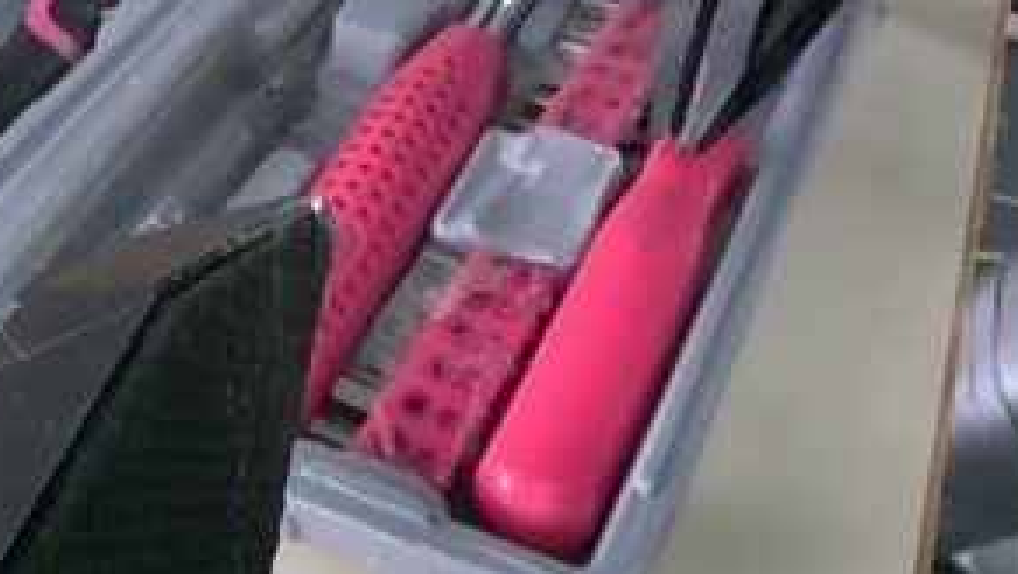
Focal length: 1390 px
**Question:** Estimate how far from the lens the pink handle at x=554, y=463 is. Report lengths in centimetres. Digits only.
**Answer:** 21.1

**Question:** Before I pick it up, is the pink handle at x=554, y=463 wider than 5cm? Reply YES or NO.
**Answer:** NO.

